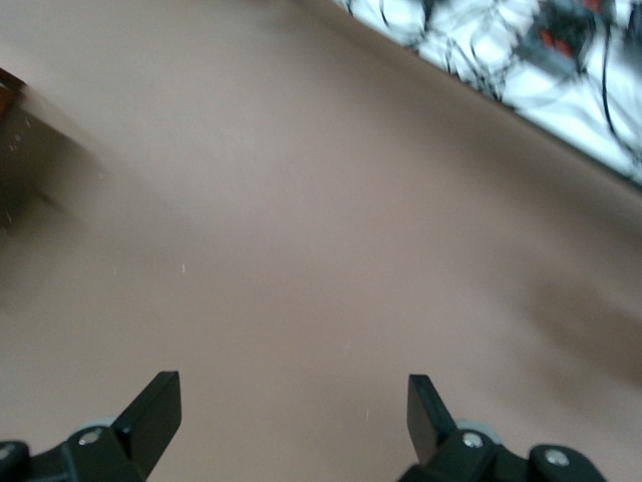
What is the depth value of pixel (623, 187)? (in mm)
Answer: 565 mm
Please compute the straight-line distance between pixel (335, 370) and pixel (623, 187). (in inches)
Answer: 19.7 in
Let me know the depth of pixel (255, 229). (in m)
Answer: 0.570 m
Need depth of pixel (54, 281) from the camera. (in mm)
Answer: 570 mm
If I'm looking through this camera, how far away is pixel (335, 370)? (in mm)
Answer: 558 mm
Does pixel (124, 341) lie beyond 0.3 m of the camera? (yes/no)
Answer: Yes
